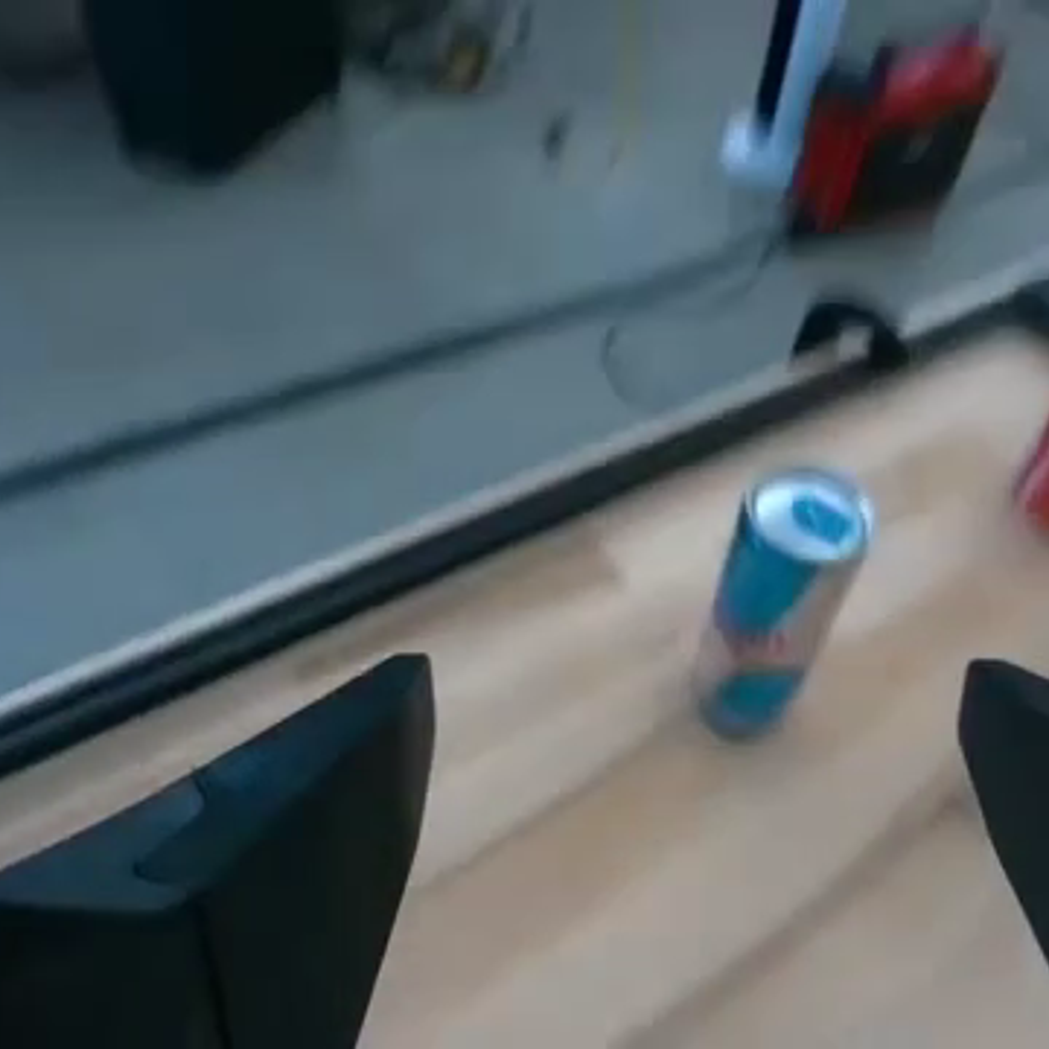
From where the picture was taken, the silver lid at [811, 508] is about 36 centimeters away.
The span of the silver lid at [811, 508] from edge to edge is 5 centimeters.
